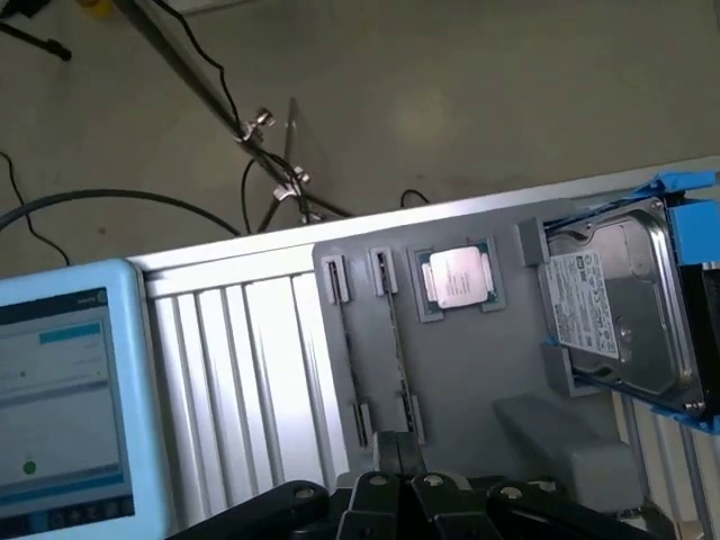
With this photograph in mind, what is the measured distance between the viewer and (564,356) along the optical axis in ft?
0.983

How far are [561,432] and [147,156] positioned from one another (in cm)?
126.3

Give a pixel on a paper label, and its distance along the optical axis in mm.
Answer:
(583, 305), 269 mm

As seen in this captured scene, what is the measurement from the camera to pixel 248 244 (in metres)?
0.354

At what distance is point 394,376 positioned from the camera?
337 mm

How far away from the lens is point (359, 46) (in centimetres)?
122.2

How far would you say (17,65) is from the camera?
1.246 m

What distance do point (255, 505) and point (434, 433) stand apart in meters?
0.262

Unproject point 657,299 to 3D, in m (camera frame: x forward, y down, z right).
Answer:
(0.200, 0.011, 0.136)

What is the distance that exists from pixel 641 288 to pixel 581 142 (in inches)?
45.07

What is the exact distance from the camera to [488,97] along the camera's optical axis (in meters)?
1.205

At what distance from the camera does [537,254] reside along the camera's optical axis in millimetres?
312

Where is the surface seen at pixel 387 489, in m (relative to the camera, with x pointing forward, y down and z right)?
(0.102, 0.050, 0.007)

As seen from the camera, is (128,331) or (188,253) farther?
(188,253)

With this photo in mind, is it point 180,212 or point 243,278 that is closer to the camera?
point 243,278

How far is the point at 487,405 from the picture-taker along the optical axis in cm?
33.5

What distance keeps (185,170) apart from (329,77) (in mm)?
472

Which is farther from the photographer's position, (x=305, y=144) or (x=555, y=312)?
(x=305, y=144)
